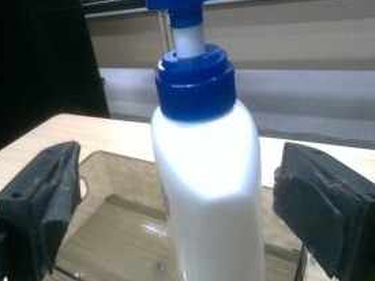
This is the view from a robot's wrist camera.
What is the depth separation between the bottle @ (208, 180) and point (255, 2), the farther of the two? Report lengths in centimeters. 122.9 cm.
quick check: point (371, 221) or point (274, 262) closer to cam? Point (371, 221).
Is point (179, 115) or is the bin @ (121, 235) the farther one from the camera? The bin @ (121, 235).
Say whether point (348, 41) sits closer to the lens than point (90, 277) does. No.
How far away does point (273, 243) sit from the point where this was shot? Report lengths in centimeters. 32.0 cm.
